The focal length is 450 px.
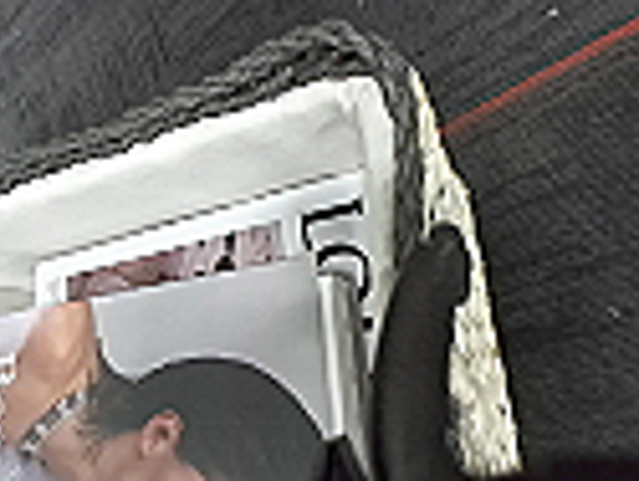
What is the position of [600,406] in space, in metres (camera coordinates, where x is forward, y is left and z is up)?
(0.304, -0.184, -0.109)

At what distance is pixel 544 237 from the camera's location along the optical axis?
320 millimetres

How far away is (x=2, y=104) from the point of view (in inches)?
26.82

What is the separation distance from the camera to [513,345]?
328 mm

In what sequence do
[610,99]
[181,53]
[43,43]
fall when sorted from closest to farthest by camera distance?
[610,99], [181,53], [43,43]

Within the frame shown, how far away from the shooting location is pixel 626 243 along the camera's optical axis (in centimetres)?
29.8

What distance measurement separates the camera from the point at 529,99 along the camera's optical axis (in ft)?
1.067

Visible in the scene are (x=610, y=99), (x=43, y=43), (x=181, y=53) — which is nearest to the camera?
(x=610, y=99)

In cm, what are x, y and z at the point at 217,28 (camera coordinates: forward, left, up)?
(46.5, 10.8, 22.4)

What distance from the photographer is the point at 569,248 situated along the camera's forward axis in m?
0.313

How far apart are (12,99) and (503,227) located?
727 mm

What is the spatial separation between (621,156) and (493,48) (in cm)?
11.5

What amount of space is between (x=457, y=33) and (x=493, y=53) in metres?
0.033

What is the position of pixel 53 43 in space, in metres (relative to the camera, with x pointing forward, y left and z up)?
(0.611, 0.378, 0.280)

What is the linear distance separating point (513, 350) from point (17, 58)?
2.545ft

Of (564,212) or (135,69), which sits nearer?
(564,212)

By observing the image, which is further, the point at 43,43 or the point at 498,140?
the point at 43,43

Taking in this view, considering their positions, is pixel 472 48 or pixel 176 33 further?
pixel 176 33

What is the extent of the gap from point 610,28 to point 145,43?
0.462m

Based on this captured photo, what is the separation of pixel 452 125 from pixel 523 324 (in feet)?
0.511

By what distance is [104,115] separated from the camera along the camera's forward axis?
0.555 meters

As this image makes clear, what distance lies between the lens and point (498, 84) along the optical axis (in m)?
0.335

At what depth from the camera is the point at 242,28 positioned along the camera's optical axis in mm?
448
